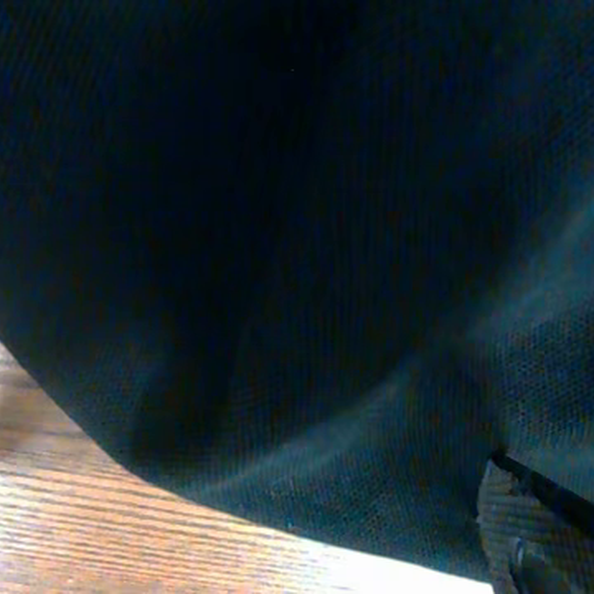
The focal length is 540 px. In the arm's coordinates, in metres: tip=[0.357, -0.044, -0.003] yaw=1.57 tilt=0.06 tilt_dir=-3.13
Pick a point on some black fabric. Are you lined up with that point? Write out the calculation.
Black fabric: pixel (339, 233)
Going straight down, the gripper lands at: (224, 474)
Error right in the image ≈ 0.018 m
Error up in the image ≈ 0.045 m
Image right, in the arm's axes = (cos(yaw), sin(yaw)) = (cos(1.57), sin(1.57)) = (0.001, 1.000)
Image up, in the arm's axes = (-sin(yaw), cos(yaw)) = (-1.000, 0.001)
Move = error right × image right + error up × image up = 0.018 × (0.001, 1.000) + 0.045 × (-1.000, 0.001) = (-0.045, 0.018) m
Goal = tip + move = (0.357, -0.044) + (-0.045, 0.018) = (0.312, -0.026) m
Length of the move = √((-0.045)² + 0.018²) = 0.048 m
Lined up (within 0.02 m)? 0.048 ≥ 0.02, so no
